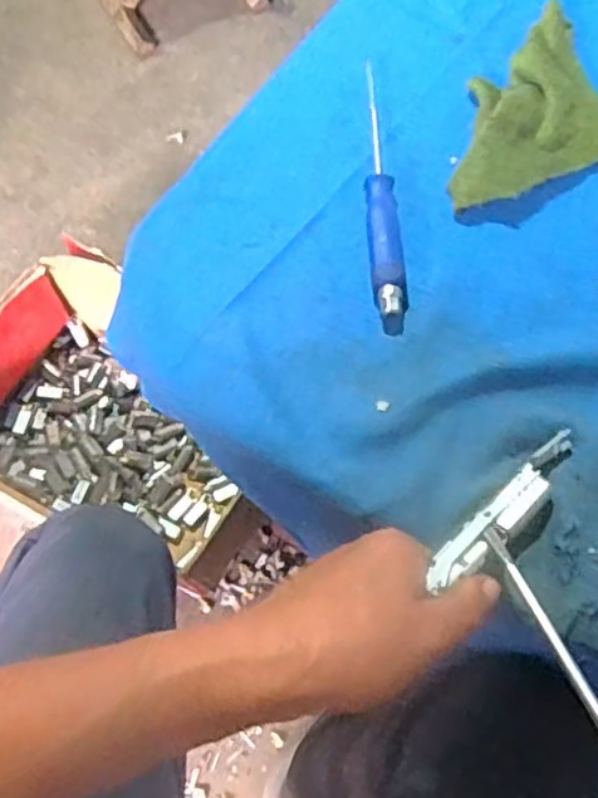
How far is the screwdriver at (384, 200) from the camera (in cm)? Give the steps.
Edges: (369, 64), (393, 336)
Actual size across the view ≈ 16.6 cm
Size in the image = sqrt((393 - 369)^2 + (336 - 64)^2) = 273 px
Focal length ≈ 750 px
Distance from the camera = focal length * actual size / size in the image = 750 * 16.6 / 273 = 45.6 cm
